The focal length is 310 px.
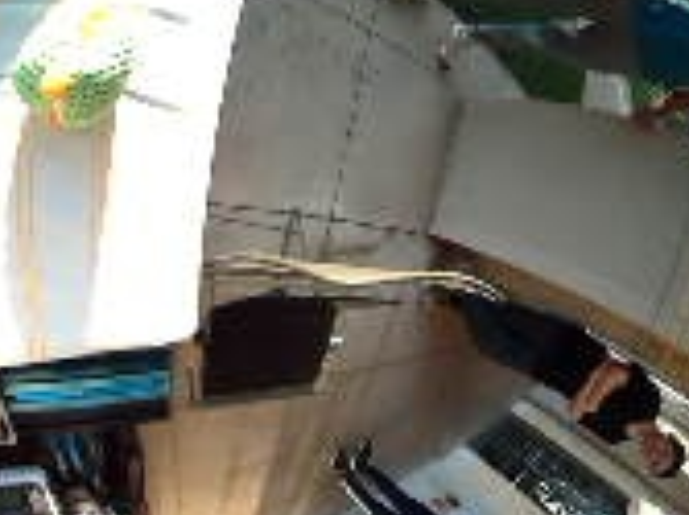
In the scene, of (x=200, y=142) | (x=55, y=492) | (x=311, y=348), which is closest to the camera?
(x=200, y=142)

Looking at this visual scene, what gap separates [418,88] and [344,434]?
214.8 centimetres

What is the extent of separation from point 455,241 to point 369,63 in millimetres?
920

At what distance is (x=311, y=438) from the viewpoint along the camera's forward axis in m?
1.769

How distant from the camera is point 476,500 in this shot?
297.6 centimetres

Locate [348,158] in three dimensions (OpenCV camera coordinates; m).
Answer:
(0.021, -0.397, 1.229)

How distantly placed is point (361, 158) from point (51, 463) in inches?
52.61

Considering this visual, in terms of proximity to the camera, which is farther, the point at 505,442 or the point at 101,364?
the point at 505,442

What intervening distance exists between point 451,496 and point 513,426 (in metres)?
2.107

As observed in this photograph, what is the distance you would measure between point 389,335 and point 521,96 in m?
1.914

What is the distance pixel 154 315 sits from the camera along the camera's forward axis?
0.258 m

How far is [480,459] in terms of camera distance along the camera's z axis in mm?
3622

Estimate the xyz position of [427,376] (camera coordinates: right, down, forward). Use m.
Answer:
(0.689, 0.956, 2.384)

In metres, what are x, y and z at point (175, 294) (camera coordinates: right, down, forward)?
(-0.160, 0.033, 0.267)

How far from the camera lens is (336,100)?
1.118 m

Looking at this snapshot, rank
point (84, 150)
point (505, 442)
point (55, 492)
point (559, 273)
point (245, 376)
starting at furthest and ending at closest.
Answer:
1. point (505, 442)
2. point (559, 273)
3. point (245, 376)
4. point (55, 492)
5. point (84, 150)

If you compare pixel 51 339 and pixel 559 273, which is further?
pixel 559 273

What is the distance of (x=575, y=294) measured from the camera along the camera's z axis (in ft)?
3.803

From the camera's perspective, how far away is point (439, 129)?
1.507m

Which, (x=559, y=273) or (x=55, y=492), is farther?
(x=559, y=273)

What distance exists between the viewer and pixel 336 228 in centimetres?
129.8

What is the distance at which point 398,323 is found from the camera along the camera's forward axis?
1869mm

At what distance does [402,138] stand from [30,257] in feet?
4.623
